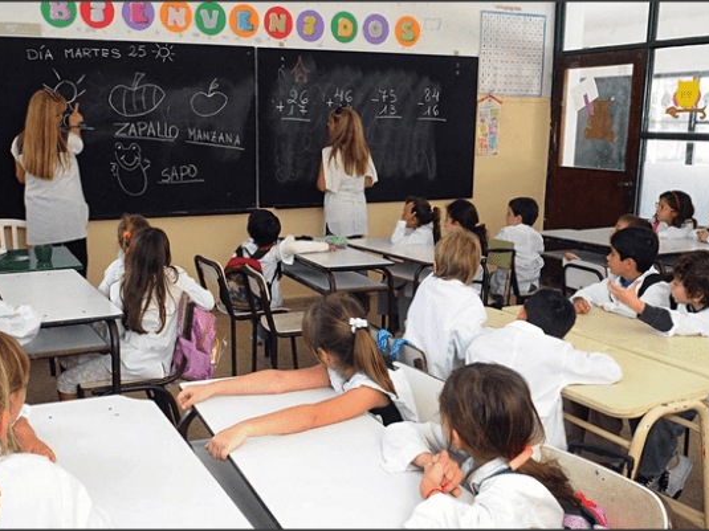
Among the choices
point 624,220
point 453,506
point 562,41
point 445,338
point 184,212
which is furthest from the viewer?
point 562,41

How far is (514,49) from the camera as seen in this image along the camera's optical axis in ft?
20.9

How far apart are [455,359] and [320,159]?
330 cm

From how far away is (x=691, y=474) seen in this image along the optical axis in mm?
3034

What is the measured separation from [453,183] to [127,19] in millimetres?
2921

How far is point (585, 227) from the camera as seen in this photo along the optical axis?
6495mm

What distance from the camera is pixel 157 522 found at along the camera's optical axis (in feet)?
4.52

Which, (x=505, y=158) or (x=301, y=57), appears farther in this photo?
(x=505, y=158)

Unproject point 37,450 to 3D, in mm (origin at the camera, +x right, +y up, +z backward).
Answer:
(-693, -406, -1609)

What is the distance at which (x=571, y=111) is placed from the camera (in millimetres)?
6565

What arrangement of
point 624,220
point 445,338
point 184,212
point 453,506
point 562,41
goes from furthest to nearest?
point 562,41 > point 184,212 > point 624,220 > point 445,338 > point 453,506

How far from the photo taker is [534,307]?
7.71 ft

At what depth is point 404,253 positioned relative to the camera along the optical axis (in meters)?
4.48

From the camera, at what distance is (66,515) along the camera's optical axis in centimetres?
129

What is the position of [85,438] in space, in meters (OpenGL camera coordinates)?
(-0.63, -0.41, -1.73)

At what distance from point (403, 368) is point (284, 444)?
22.9 inches

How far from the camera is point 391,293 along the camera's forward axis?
4308 millimetres

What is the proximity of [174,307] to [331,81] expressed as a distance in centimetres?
312

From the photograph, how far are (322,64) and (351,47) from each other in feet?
0.98

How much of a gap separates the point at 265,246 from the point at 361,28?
7.81ft

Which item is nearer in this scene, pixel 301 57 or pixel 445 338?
pixel 445 338

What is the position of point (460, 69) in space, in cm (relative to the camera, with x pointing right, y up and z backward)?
(86, 160, -613)

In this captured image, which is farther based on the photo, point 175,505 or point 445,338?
point 445,338
